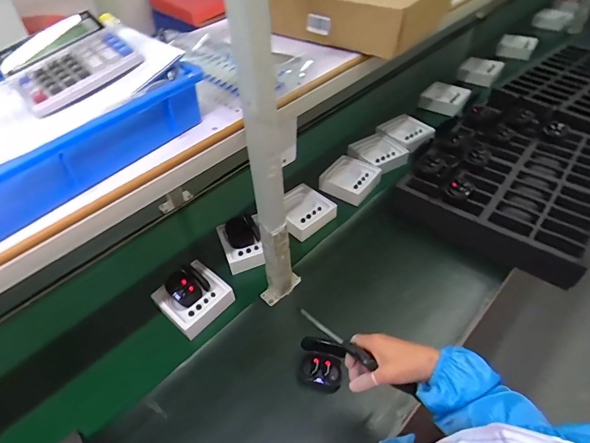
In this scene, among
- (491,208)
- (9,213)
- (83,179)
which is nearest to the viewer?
(9,213)

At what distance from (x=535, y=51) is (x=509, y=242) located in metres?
0.962

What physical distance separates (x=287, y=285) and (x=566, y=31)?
1.401 metres

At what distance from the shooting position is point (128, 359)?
1.247 meters

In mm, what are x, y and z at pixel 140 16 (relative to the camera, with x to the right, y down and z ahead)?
(-307, -405, 711)

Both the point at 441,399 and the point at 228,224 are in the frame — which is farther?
the point at 228,224

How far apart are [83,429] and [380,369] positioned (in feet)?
3.626

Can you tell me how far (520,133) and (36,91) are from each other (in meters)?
1.190

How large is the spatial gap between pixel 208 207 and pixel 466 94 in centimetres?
96.8

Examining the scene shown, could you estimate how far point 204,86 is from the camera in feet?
2.058

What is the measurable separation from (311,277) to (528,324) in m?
0.592

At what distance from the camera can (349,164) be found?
3.626ft

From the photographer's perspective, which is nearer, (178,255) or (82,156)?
(82,156)

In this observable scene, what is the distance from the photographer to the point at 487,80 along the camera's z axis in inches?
56.73

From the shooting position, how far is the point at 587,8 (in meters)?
1.638

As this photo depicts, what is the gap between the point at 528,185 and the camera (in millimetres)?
974

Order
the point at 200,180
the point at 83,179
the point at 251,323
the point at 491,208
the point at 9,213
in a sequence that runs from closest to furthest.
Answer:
the point at 9,213, the point at 83,179, the point at 251,323, the point at 491,208, the point at 200,180

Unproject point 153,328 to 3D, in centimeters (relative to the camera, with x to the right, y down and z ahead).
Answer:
(-51.2, 38.3, 129.5)

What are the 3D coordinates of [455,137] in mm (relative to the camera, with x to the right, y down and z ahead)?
(449, -238, 1063)

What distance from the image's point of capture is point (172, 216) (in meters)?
1.134

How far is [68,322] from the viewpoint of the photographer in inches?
47.46

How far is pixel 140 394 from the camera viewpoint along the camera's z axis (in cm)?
123.4

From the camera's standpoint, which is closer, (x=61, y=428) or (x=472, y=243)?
(x=472, y=243)
